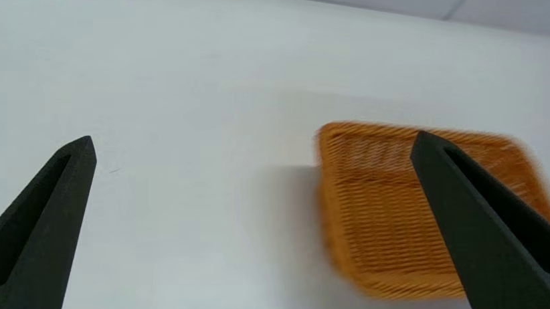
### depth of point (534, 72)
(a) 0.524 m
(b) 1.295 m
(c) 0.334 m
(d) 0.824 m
(d) 0.824 m

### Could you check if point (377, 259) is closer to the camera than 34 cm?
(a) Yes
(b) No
(b) No

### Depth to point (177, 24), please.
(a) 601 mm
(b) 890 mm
(a) 601 mm

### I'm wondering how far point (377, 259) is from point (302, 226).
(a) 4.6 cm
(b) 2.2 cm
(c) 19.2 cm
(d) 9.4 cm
(d) 9.4 cm

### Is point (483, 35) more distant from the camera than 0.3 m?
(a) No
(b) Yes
(b) Yes

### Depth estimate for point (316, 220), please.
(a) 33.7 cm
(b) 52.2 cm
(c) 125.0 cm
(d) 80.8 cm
(b) 52.2 cm

